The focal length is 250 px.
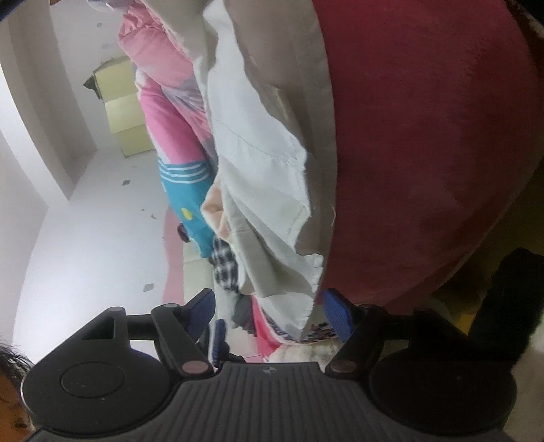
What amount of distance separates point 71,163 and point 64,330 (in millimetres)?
2260

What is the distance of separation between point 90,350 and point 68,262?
2245 mm

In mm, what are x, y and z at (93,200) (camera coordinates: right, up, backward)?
(-1711, 326, -2020)

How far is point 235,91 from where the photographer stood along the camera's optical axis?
0.089 metres

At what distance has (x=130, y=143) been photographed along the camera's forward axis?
2.229 metres

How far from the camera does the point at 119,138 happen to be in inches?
83.73

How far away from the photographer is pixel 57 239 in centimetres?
174.2

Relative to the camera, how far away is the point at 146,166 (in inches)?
89.00

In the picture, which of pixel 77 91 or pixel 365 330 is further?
pixel 77 91

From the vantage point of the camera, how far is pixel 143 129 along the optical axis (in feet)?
7.009

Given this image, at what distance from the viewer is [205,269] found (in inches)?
57.68

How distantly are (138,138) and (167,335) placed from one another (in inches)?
106.13

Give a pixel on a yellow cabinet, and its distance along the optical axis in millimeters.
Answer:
[119,112], 1922 millimeters

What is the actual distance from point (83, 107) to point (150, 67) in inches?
95.76

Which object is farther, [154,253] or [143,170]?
[143,170]

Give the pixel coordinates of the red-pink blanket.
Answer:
(425, 136)

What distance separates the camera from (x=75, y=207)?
1.982 meters

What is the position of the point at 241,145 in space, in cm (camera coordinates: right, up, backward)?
(-1.3, 4.2, -11.5)

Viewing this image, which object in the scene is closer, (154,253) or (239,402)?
(239,402)
